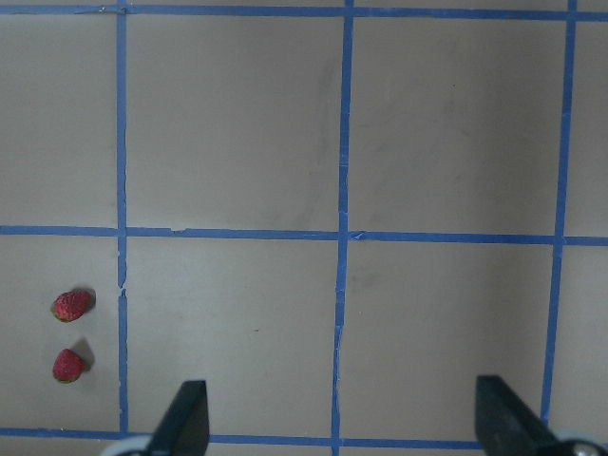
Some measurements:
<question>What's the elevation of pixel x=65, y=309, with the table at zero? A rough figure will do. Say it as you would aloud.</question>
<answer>One inch</answer>
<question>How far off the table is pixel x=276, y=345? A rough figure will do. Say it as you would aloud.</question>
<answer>Zero inches</answer>
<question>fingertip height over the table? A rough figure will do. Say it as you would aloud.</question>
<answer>Thirteen inches</answer>
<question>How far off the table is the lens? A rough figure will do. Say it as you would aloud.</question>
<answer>Nineteen inches</answer>
